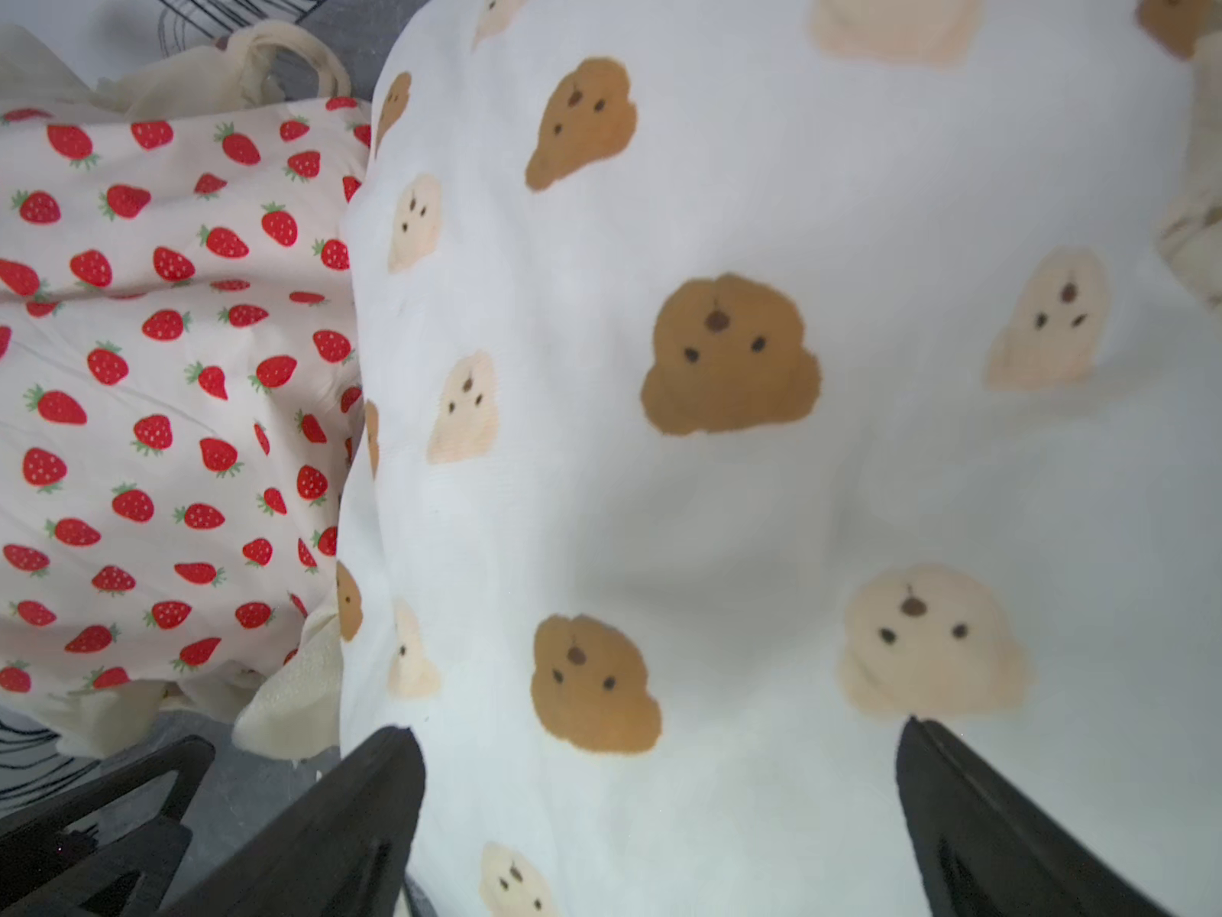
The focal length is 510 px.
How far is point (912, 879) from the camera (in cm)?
11.6
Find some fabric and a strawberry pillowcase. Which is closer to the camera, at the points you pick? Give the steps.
Fabric: at (788, 485), depth ≈ 12.9 cm
Strawberry pillowcase: at (151, 406), depth ≈ 26.0 cm
Comparison: 12.9 < 26.0
Closer: fabric
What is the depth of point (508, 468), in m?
0.147
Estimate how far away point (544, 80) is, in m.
0.160
